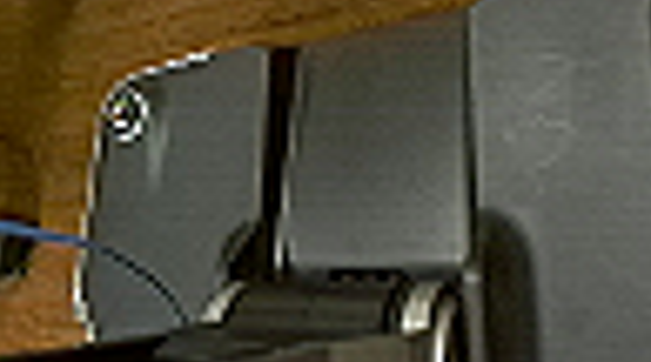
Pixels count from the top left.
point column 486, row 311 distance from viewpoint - 16.1 inches.
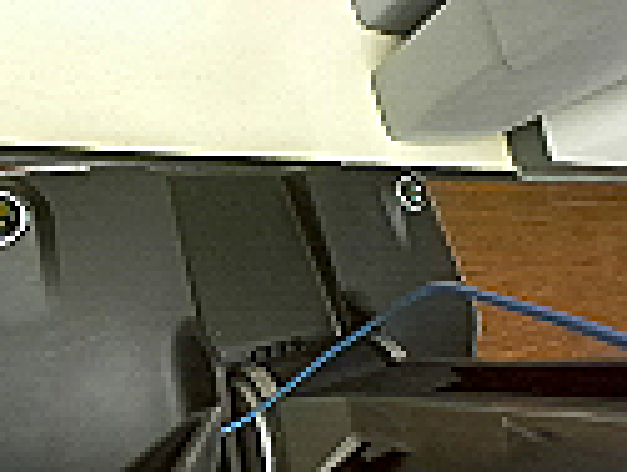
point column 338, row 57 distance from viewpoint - 41.0 inches.
